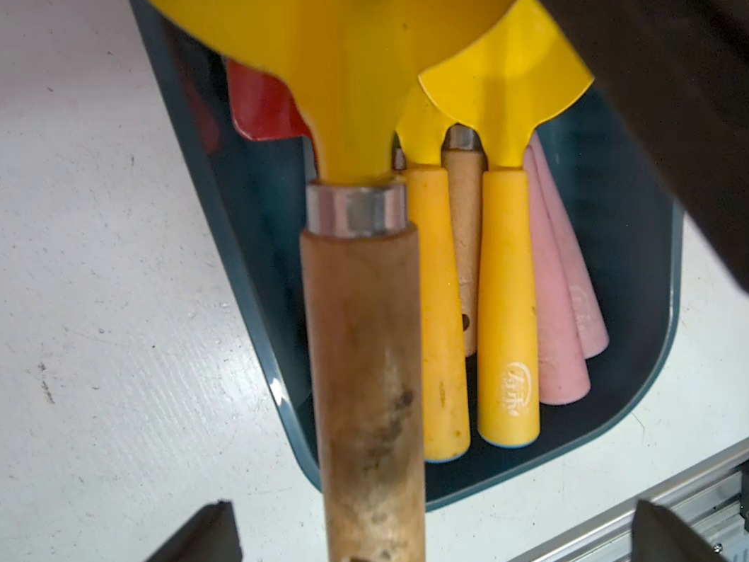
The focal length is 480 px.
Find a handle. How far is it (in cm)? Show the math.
Location: (510, 408)
Endpoints: (505, 168), (509, 446)
Span in pixels = √((509 − 505)² + (446 − 168)²) = 278 px
True span ≈ 9.8 cm
Depth = focal length × true span ÷ span in pixels = 480 × 9.8 ÷ 278 = 16.9 cm
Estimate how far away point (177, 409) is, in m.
0.214
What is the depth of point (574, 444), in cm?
20.3
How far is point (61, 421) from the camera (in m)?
0.200
